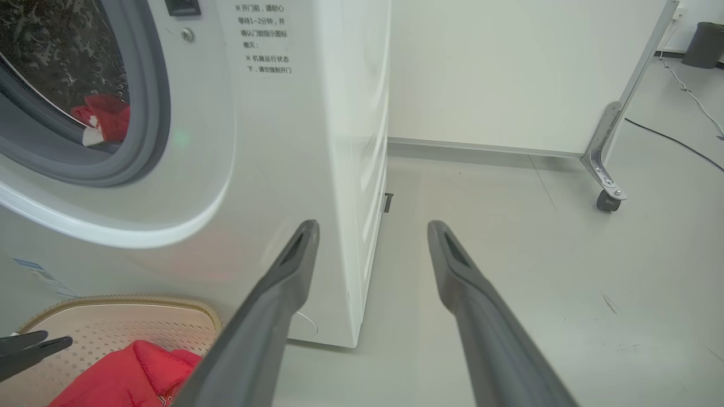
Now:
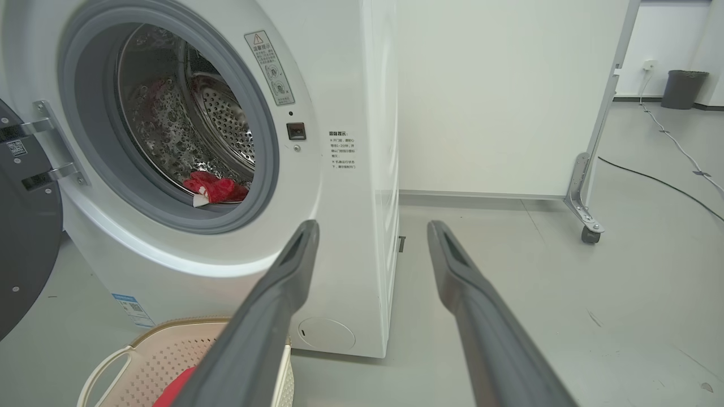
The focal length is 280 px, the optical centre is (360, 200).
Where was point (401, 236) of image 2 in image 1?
[388, 193]
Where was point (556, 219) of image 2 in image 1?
[568, 181]
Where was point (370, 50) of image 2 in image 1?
out of view
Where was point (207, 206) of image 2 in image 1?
[103, 145]
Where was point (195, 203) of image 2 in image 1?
[86, 141]
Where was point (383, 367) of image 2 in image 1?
[354, 355]
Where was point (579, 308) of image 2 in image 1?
[592, 288]
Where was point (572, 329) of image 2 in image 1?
[583, 313]
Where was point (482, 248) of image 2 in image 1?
[482, 211]
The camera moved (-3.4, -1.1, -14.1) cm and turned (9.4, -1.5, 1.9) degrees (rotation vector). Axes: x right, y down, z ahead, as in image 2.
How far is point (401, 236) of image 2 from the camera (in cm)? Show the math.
Same point in image 1: (388, 193)
Lens distortion: small
With the camera's turn undone = (388, 193) rotated by (-9.4, 1.5, -1.9) degrees = (396, 238)
Disparity in x = 396 - 401 = -5 px, too small to triangulate
Estimated depth: about 87.0 cm
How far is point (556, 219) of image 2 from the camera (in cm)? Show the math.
Same point in image 1: (568, 181)
Lens distortion: small
With the camera's turn undone = (568, 181) rotated by (-9.4, 1.5, -1.9) degrees = (580, 220)
Disparity in x = 580 - 556 = 24 px
Pixels from centre = 580 - 360 = 220 px
Depth = (focal length * move right - pixels from centre * move ahead) / disparity = (280 * (-3.4) - 220 * (-14.1)) / 24 = (-952 - (-3102)) / 24 = 2150 / 24 = 89.6 cm
